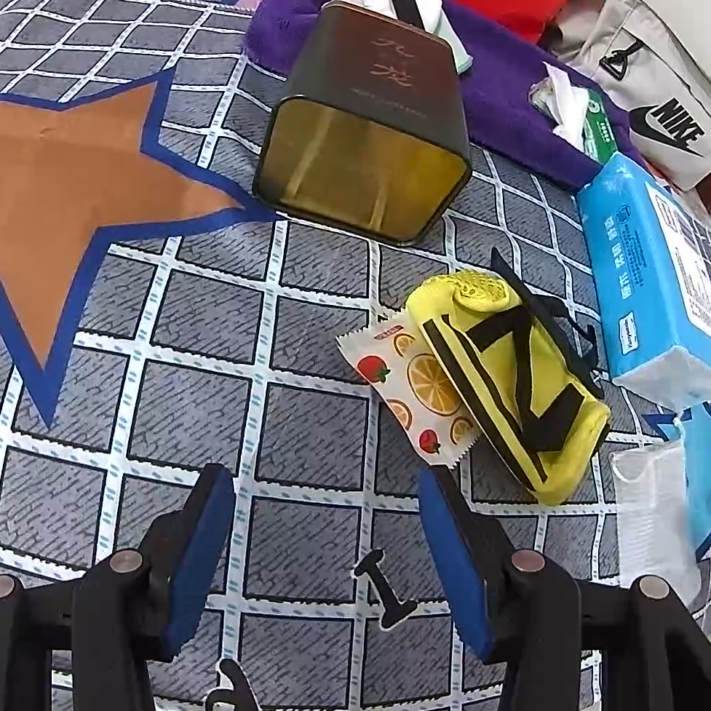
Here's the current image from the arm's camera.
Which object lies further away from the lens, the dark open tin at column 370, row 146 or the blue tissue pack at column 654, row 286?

The blue tissue pack is the more distant one.

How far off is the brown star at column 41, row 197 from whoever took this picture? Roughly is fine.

15 cm.

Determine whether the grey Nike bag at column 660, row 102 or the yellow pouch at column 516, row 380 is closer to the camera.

Should be the yellow pouch.

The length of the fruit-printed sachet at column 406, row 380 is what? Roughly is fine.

About 6 cm, I think.

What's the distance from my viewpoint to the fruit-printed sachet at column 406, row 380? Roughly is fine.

Close to 16 cm.

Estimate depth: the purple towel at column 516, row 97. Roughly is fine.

Roughly 32 cm from the viewpoint.

